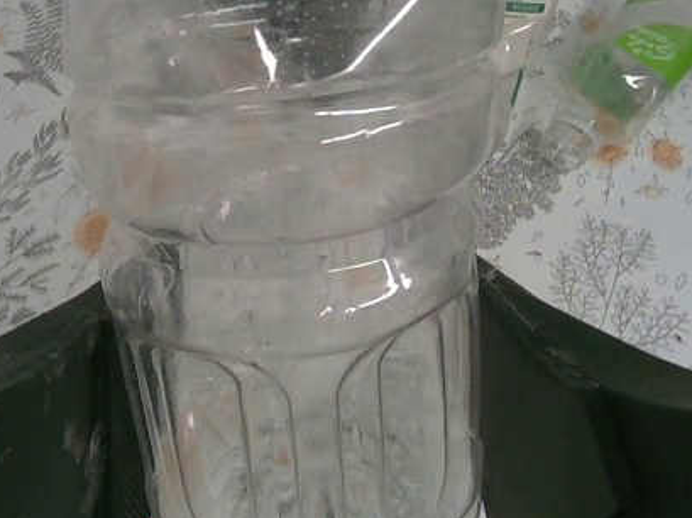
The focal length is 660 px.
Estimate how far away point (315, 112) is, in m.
0.102
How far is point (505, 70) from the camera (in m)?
0.412
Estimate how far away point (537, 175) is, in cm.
42.3
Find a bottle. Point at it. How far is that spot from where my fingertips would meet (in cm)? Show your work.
Where the fingertips would meet: at (313, 259), depth ≈ 14.9 cm
Bottle: at (655, 39), depth ≈ 39.0 cm
Ahead = object depth - fingertip depth = 39.0 - 14.9 = 24.1 cm
Right of the fingertips ≈ 20.5 cm
Down from the fingertips ≈ -9.9 cm
Straight-line distance = sqrt(ahead^2 + right^2 + down^2) = sqrt(24.1^2 + 20.5^2 + (-9.9)^2) = 33.2 cm
